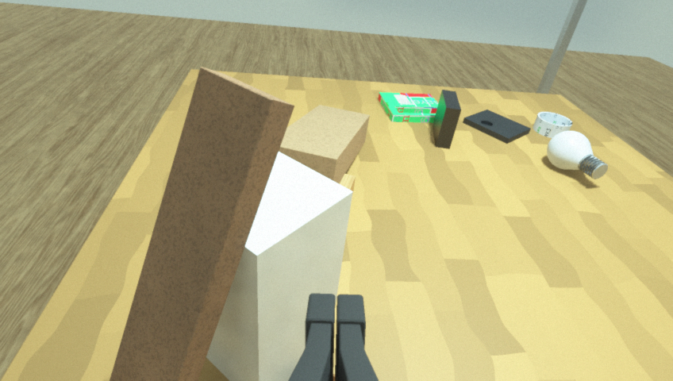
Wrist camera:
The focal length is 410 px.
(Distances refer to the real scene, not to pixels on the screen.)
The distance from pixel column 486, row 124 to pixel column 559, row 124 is 0.141 meters.
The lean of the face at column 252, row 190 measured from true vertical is 0 degrees.
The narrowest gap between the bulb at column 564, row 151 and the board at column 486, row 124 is 0.060 meters.
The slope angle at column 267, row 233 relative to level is 0 degrees.
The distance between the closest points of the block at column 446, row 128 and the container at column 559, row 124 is 0.169 meters.
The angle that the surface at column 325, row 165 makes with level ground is 79 degrees.
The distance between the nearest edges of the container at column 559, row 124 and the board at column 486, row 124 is 0.020 meters.
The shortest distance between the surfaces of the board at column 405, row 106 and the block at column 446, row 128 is 0.014 meters.
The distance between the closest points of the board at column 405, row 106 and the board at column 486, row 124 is 0.030 meters.
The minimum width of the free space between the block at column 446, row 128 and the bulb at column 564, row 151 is 0.140 meters.
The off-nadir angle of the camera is 55 degrees.
